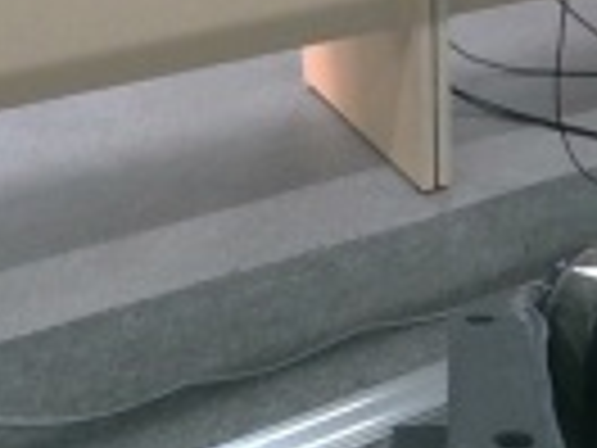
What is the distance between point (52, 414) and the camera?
1.45 m

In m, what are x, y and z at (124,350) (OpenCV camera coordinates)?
(-0.254, 0.193, 1.541)

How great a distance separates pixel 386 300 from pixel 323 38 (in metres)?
0.43

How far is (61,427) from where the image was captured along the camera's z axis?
1.42 metres

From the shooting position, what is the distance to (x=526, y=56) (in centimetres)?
227.7

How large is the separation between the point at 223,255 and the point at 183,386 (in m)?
0.33

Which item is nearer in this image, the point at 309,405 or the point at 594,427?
the point at 594,427

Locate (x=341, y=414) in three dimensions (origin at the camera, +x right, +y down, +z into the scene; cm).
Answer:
(6.2, 26.4, 136.4)

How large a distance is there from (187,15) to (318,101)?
0.69 metres

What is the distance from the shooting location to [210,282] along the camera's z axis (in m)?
1.67

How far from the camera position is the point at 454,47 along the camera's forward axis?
232.4 centimetres

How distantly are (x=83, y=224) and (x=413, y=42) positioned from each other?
671 millimetres

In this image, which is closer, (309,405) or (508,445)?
(508,445)

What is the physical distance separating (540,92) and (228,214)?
0.75 metres

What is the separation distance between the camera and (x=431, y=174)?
71.06 inches

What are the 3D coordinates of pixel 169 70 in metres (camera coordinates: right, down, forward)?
(-0.184, -0.228, 1.568)

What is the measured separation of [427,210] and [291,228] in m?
0.24

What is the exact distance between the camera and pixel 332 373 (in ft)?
4.75

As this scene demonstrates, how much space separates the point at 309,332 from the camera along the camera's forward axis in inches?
60.21

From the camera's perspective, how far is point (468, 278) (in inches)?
62.72
